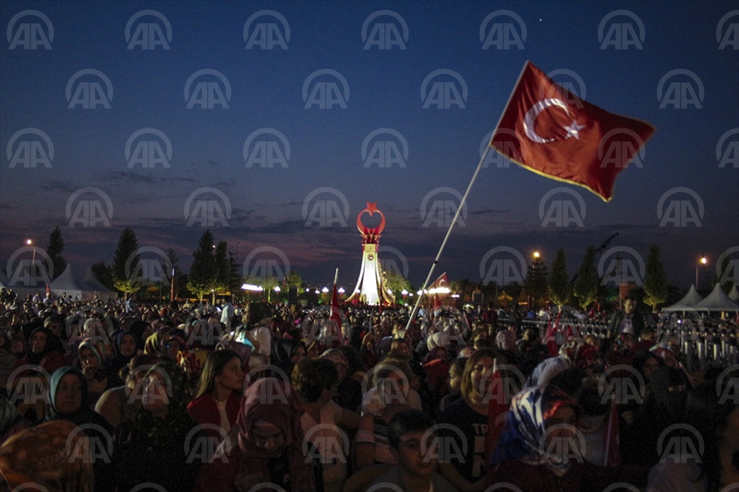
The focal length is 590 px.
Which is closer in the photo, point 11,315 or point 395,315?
point 11,315

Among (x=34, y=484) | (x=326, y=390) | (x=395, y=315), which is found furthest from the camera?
(x=395, y=315)

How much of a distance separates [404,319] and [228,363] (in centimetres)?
1469

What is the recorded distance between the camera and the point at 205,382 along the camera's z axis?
15.4ft

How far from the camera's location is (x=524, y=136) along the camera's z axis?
11023 mm

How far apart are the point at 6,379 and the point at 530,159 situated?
8954 mm

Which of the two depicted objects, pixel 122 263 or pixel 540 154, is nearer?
pixel 540 154

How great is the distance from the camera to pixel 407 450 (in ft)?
11.0

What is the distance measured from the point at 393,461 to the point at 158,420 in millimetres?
1592

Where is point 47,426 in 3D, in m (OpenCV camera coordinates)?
(-1.47, 0.82, 2.67)

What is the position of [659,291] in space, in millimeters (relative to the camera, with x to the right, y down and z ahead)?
(35353, 5526, 71562)

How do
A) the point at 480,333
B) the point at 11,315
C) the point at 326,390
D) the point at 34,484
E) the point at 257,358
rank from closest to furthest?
1. the point at 34,484
2. the point at 326,390
3. the point at 257,358
4. the point at 480,333
5. the point at 11,315

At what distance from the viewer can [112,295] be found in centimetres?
5662

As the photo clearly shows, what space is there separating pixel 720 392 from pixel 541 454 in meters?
1.24

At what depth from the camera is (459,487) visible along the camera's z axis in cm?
371

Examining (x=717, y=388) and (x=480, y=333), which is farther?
(x=480, y=333)

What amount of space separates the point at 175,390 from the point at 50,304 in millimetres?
25273

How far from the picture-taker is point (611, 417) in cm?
460

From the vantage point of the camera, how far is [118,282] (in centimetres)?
7300

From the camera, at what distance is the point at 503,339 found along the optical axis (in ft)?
34.5

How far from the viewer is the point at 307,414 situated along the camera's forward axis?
4.40 m

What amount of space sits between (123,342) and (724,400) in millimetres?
7029

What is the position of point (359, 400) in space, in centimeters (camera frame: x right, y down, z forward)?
(-10, 159, 604)
